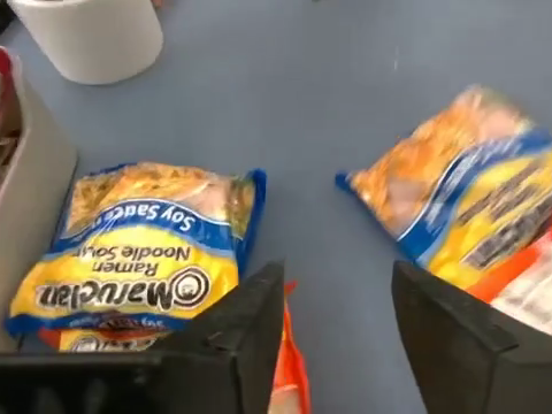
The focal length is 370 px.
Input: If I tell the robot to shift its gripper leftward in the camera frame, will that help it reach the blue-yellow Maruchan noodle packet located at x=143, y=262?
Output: Yes.
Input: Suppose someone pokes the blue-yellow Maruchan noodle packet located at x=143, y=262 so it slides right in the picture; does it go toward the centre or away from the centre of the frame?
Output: Toward the centre.
